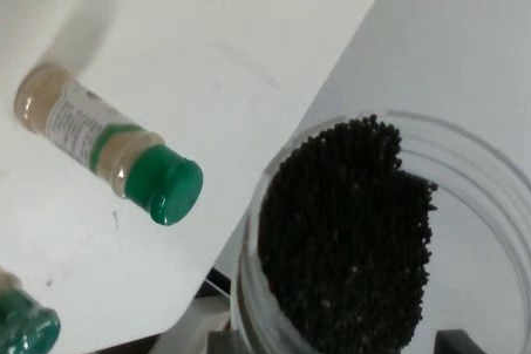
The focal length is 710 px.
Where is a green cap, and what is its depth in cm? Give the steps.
Pixel: (165, 182)
Edge pixels: (136, 163), (192, 205)
Apparent size = √((192 − 136)² + (205 − 163)²) = 70 px
Physical size ≈ 3.6 cm
Depth = focal length × physical size ÷ apparent size = 710 × 3.6 ÷ 70 = 36.5 cm
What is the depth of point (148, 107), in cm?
48.5
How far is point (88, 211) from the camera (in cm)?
50.1
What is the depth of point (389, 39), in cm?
88.1
